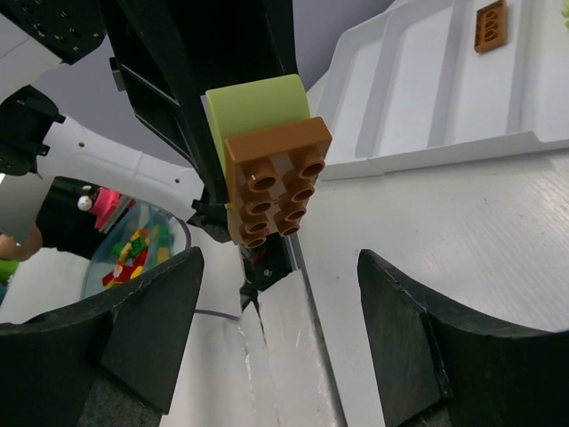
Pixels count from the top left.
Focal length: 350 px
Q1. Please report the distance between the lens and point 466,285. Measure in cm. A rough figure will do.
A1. approximately 33 cm

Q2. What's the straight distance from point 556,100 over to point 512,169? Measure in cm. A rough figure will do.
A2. approximately 8 cm

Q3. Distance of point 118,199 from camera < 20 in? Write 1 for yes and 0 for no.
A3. 0

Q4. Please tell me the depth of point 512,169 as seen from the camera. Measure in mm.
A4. approximately 343 mm

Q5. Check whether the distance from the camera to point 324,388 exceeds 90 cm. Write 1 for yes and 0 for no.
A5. 0

